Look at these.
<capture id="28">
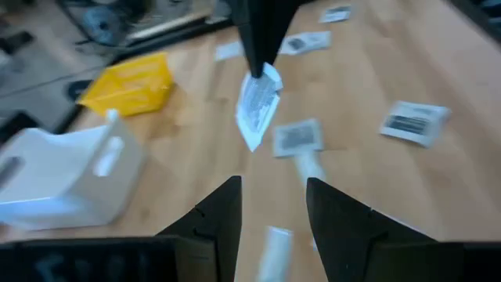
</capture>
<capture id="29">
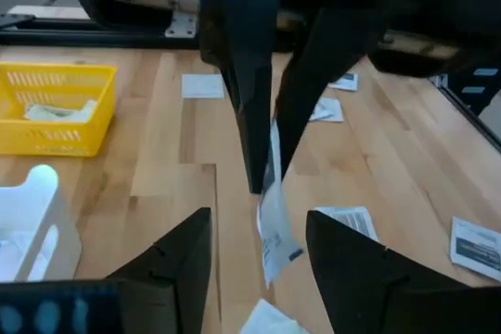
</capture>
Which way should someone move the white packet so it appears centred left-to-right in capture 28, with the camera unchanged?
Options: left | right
left

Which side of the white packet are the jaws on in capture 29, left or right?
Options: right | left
left

